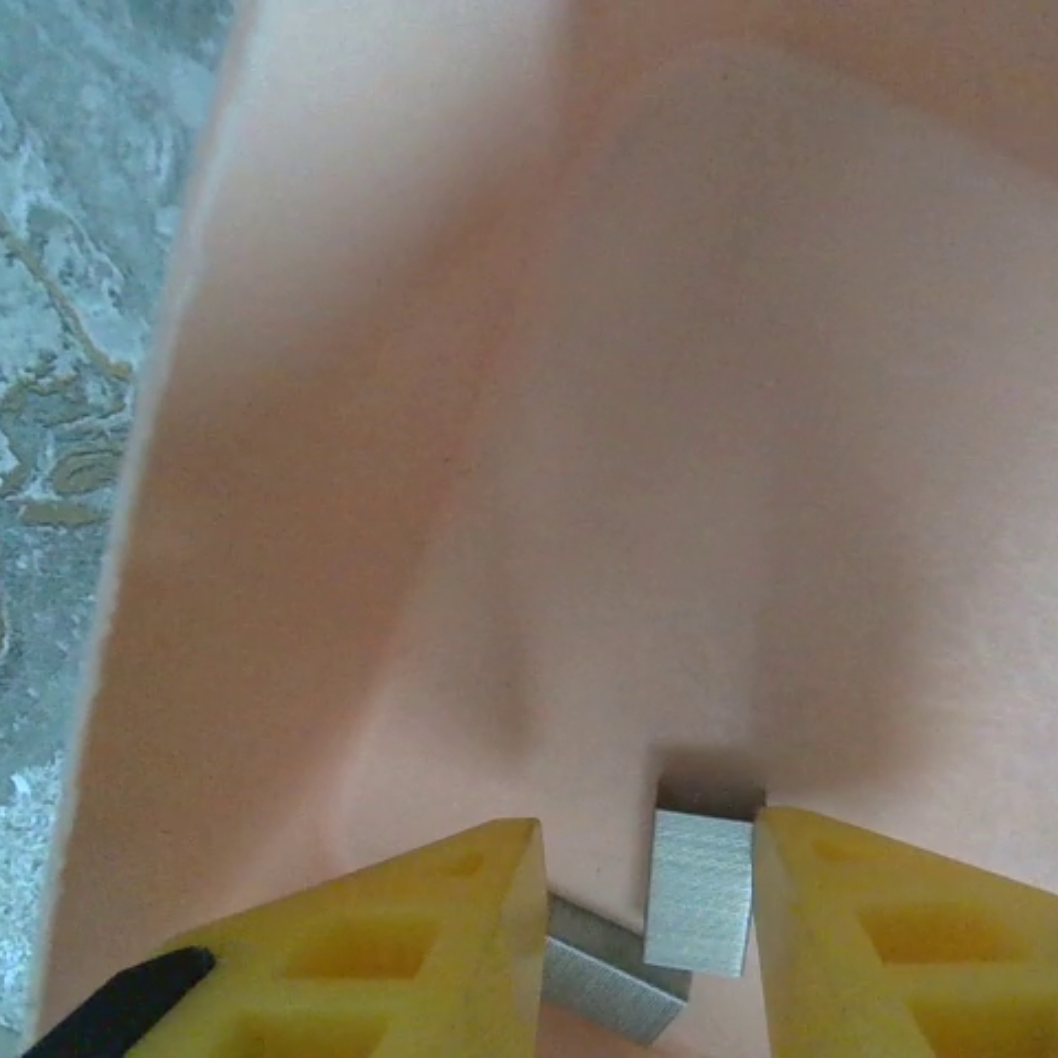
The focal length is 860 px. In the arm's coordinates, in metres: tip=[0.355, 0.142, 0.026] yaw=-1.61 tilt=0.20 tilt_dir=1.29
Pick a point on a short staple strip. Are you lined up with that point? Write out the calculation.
Short staple strip: at (702, 891)
Going straight down, the gripper lands at: (660, 822)
Offset right in the picture ≈ 0.004 m
Offset up in the picture ≈ -0.009 m
Picture right, in the arm's axes = (cos(yaw), sin(yaw)) = (cos(-1.61), sin(-1.61)) = (-0.039, -0.999)
Picture up, in the arm's axes = (-sin(yaw), cos(yaw)) = (0.999, -0.039)
Move = offset right × picture right + offset up × picture up = 0.004 × (-0.039, -0.999) + (-0.009) × (0.999, -0.039) = (-0.009, -0.004) m
Target = tip + move = (0.355, 0.142) + (-0.009, -0.004) = (0.346, 0.138) m
Length of the move = √((-0.009)² + (-0.004)²) = 0.010 m
Lined up (within 0.02 m)? 0.010 < 0.02, so yes
